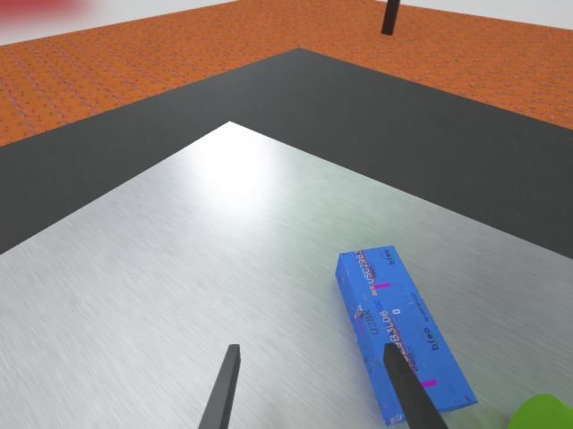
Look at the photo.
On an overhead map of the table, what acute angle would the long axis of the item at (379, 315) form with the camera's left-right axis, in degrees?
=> 80
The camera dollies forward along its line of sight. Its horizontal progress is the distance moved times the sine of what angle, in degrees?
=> 43
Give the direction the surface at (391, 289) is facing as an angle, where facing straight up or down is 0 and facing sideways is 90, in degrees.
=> 0
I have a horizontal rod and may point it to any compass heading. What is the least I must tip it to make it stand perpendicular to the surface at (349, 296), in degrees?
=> 0
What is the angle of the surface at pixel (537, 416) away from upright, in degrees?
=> 0
